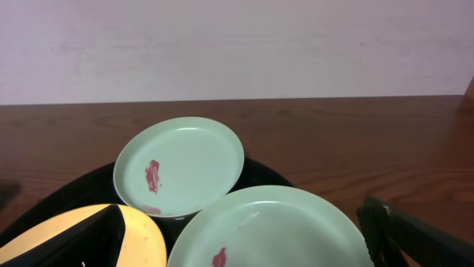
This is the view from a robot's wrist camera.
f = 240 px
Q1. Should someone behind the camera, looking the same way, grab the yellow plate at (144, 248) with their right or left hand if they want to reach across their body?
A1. right

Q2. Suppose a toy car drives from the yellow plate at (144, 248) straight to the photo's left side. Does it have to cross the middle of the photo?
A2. no

